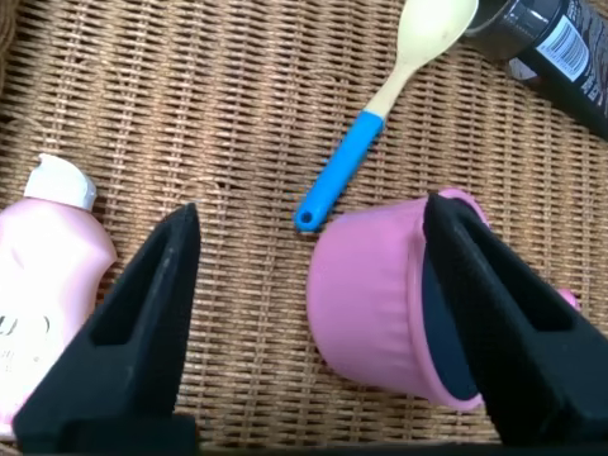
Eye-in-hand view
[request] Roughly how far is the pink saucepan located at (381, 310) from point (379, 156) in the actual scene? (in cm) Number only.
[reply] 11.9
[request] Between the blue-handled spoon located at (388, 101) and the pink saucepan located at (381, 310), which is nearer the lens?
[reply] pink saucepan
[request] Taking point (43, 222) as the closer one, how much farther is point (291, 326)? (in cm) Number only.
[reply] 5.3
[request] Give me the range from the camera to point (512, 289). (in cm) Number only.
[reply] 8.9
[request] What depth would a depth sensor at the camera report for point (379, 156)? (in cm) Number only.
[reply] 24.3
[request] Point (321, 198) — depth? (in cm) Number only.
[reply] 21.8
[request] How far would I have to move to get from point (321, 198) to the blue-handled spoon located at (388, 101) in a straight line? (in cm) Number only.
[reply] 7.0
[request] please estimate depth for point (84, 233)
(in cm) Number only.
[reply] 17.2
